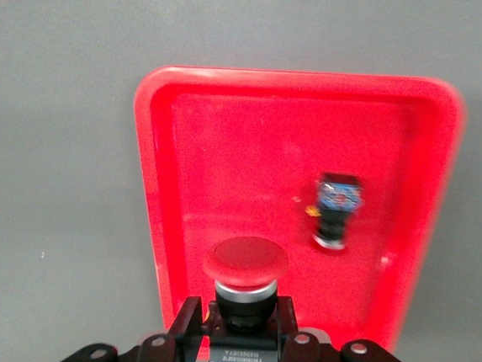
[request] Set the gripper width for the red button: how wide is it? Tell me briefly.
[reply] Maybe 0.038 m.
